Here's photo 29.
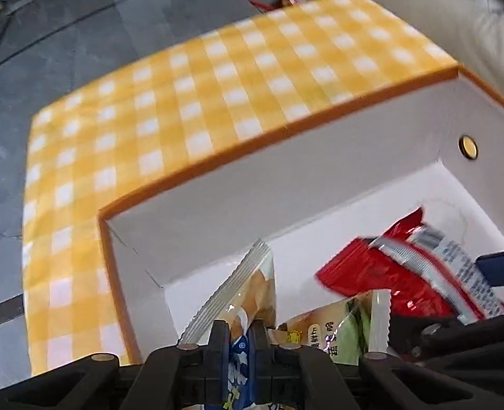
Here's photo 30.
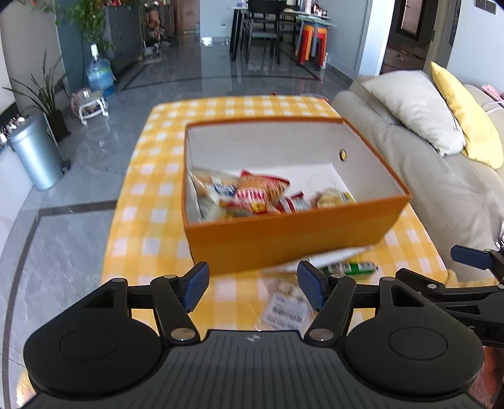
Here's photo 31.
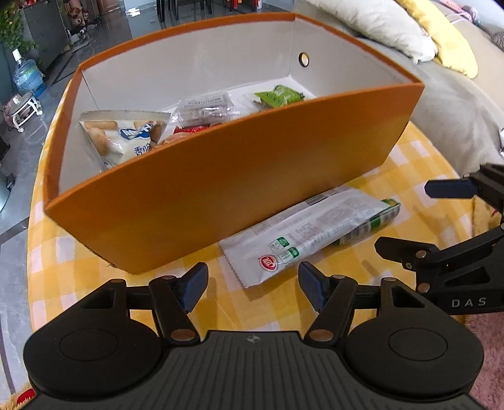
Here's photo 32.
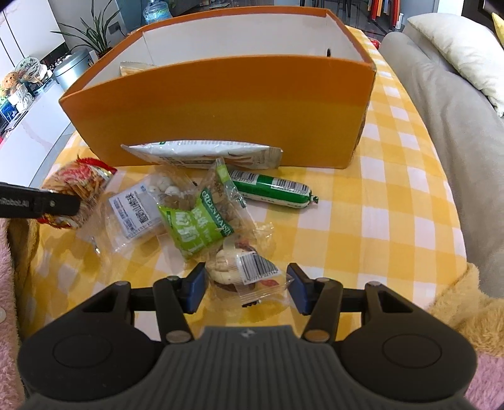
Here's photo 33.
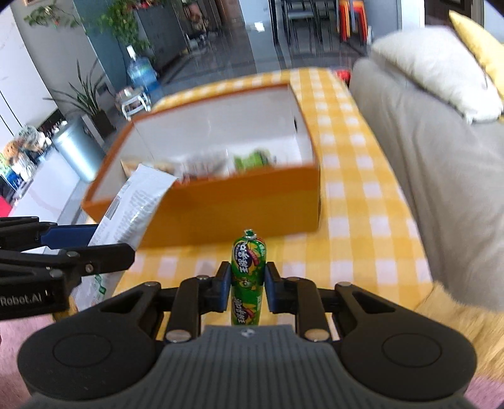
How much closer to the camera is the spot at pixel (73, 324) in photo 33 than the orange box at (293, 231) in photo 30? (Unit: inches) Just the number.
8.2
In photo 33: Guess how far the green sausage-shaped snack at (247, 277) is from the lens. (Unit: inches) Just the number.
4.7
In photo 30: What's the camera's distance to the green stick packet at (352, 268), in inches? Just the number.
11.8
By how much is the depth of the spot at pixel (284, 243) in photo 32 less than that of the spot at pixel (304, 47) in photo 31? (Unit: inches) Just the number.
3.0
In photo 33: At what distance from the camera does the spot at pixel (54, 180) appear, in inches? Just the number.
44.3
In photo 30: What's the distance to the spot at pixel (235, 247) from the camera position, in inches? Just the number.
10.2
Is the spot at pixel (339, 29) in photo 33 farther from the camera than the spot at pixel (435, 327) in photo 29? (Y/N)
Y
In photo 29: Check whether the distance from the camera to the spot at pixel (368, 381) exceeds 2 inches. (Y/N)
Y
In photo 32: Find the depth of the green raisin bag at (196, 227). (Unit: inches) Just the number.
6.3
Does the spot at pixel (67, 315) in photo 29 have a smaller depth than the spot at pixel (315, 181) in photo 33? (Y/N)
N
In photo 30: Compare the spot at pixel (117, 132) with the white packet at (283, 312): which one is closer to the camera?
white packet at (283, 312)
